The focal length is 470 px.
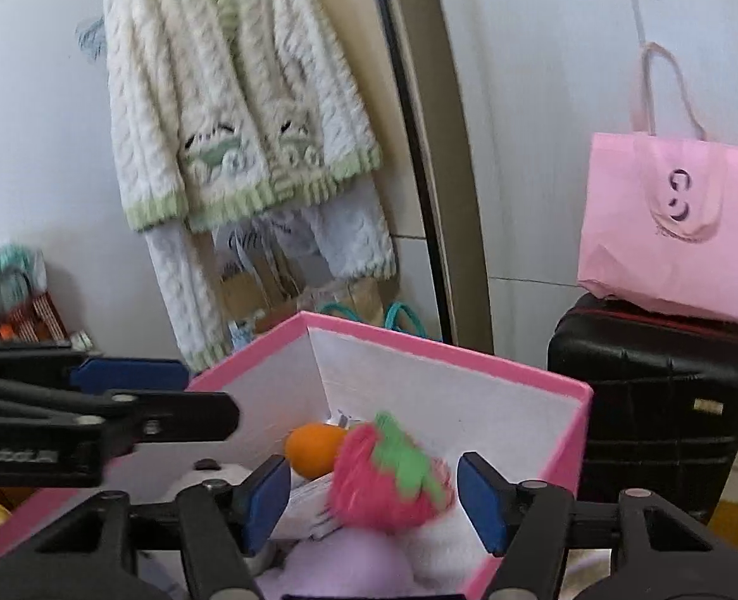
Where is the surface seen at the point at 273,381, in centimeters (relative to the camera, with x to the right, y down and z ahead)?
(-6.6, 5.5, 31.5)

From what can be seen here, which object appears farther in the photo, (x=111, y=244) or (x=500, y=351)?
(x=111, y=244)

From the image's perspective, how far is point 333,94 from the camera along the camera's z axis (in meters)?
0.944

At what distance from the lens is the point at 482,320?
1.265 meters

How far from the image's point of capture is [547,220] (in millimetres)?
833

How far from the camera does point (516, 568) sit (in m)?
0.060

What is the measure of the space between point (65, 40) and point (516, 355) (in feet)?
4.996

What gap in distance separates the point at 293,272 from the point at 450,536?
1361 millimetres

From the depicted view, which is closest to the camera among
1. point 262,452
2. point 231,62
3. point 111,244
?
point 262,452

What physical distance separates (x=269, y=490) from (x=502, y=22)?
845 millimetres

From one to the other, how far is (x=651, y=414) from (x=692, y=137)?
0.450 metres

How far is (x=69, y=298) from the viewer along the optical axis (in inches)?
47.95

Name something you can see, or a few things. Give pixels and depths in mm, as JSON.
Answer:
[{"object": "cream cardigan", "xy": [232, 119], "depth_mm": 840}, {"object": "orange plush", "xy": [312, 448], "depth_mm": 307}, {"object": "black suitcase", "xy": [656, 410], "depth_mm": 596}, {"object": "pink storage box", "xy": [492, 363], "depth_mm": 235}, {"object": "pink plush strawberry", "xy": [387, 490], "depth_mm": 213}]

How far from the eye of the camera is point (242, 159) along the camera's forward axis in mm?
865

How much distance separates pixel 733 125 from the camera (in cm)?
54.3

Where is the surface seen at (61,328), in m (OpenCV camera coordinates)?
(-0.859, 0.054, 1.118)

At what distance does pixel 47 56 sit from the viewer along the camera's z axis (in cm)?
100.8

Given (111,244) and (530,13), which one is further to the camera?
(111,244)
